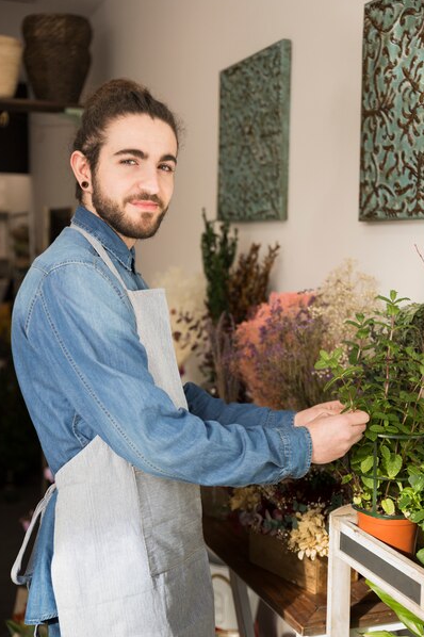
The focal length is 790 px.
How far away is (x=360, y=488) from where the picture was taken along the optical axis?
1528 mm

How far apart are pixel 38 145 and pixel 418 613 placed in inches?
215

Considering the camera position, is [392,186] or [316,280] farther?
[316,280]

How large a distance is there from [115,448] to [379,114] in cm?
109

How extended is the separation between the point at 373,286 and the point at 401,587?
0.88 metres

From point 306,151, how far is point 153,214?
0.90 meters

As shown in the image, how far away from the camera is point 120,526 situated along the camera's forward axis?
1.50 metres

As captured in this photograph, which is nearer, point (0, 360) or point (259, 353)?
point (259, 353)

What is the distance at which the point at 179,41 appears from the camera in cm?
343

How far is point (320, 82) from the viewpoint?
2295mm

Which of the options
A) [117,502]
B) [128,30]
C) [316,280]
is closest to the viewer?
[117,502]

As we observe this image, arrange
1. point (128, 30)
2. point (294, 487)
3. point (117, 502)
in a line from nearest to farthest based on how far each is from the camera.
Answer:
point (117, 502) < point (294, 487) < point (128, 30)

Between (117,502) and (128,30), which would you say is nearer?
(117,502)

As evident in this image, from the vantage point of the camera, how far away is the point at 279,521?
6.01 ft

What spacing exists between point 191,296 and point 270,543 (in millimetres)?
1224

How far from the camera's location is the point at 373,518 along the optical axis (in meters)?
1.43

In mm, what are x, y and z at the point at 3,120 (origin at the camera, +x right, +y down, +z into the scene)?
(-1069, -1014, 4061)

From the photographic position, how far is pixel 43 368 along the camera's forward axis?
5.01 feet

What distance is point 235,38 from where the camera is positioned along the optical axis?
2.85 metres

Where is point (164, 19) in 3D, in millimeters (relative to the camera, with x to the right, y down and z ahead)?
(-215, -1358, 3599)

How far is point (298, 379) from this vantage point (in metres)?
1.93

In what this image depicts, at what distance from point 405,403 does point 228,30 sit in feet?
6.26

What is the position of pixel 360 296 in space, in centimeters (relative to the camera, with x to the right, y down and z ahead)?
(38, -6, 200)
